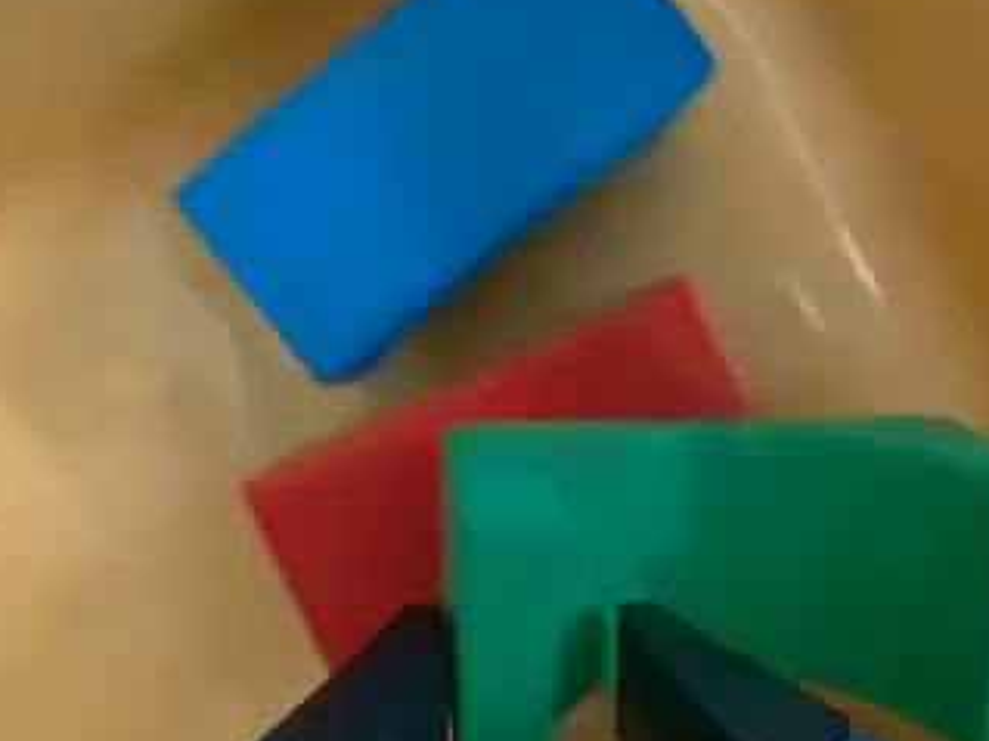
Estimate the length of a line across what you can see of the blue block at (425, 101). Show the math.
Actual span ≈ 2.9 cm
Opposite edges: (363, 24), (529, 229)
Span in pixels = √((529 - 363)² + (229 - 24)²) = 264 px
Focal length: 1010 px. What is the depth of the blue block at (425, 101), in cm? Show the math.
Depth = focal length × actual span / span in pixels = 1010 × 2.9 / 264 = 11.1 cm
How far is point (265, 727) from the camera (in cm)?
15.7
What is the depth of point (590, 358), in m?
0.12
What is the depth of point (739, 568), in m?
0.11
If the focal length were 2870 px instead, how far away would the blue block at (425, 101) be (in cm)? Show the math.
Depth = focal length × actual span / span in pixels = 2870 × 2.9 / 264 = 31.5 cm
